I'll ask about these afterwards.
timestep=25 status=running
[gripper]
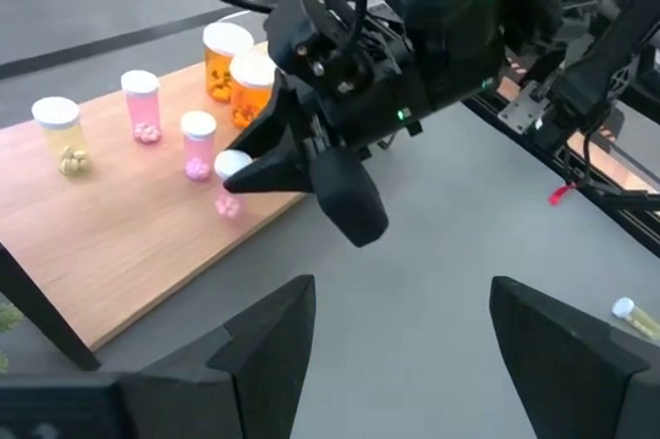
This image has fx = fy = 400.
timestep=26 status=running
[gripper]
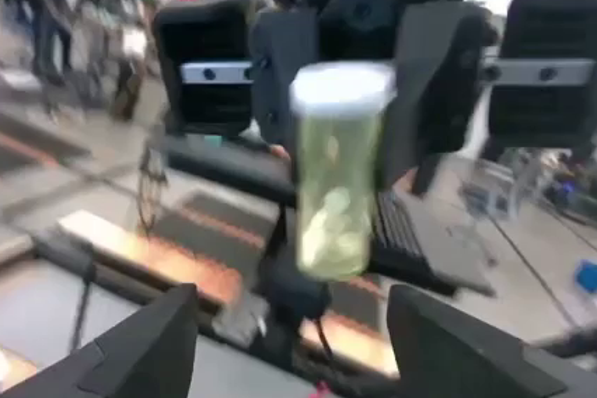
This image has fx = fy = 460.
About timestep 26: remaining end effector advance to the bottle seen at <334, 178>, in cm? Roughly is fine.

4 centimetres

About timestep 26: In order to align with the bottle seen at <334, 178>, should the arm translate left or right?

right

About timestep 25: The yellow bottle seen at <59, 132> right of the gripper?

no

